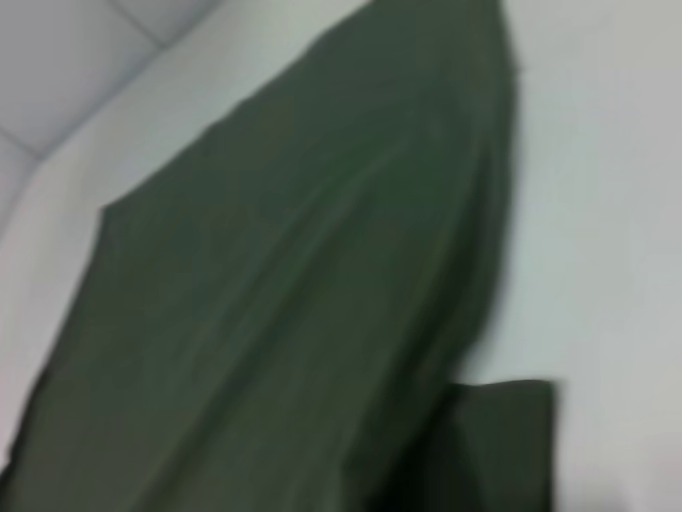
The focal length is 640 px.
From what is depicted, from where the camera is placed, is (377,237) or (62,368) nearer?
(377,237)

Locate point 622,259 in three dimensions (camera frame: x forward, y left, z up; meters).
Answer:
(0.270, -0.114, 0.000)

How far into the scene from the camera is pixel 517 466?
249mm

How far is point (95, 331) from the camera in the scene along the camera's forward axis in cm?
61.1

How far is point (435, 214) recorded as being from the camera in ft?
1.184

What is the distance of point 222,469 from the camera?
0.367 m

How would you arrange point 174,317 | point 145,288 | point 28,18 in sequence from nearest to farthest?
point 174,317 < point 145,288 < point 28,18

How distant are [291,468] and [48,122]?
1027 millimetres

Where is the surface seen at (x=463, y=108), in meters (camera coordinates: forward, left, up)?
(0.398, -0.071, 0.093)

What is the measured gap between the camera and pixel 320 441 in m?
0.326

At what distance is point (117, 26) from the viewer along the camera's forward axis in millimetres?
1006

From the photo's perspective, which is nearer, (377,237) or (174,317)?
(377,237)

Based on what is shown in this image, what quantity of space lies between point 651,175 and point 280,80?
16.91 inches

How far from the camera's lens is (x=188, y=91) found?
83.3 cm

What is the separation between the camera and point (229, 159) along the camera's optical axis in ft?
2.029

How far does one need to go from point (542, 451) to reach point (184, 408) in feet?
0.859

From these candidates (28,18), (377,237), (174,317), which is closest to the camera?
(377,237)

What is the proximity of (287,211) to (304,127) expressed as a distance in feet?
0.315

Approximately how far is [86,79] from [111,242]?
1.607 ft

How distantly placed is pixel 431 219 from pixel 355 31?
282 millimetres

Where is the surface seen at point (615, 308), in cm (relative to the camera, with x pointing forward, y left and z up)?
(26.0, -10.7, -2.0)

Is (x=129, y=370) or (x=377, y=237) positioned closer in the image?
(x=377, y=237)

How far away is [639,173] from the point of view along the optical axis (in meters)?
0.288
